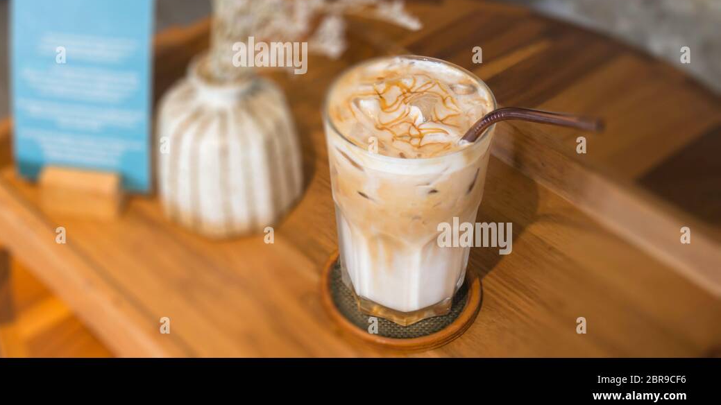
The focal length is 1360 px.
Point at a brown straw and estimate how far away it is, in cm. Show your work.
Location: (533, 119)
Opposite edges: (474, 123), (600, 119)
Size in pixels = sqrt((600 - 474)^2 + (123 - 119)^2) = 126 px
Physical size: about 6.6 cm
Distance = focal length * physical size / size in pixels = 1360 * 6.6 / 126 = 71.2 cm
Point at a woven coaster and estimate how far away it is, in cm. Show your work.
Location: (395, 331)
Opposite edges: (323, 302), (471, 322)
Size in pixels = sqrt((471 - 323)^2 + (322 - 302)^2) = 149 px
Physical size: about 8.3 cm
Distance = focal length * physical size / size in pixels = 1360 * 8.3 / 149 = 75.8 cm
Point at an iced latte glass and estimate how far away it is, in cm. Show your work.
Location: (405, 179)
Opposite edges: (400, 323), (409, 56)
Size in pixels = sqrt((409 - 400)^2 + (323 - 56)^2) = 267 px
Physical size: about 15.1 cm
Distance = focal length * physical size / size in pixels = 1360 * 15.1 / 267 = 76.9 cm
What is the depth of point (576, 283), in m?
0.72
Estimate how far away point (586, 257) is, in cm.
72.3
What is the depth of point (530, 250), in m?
0.72
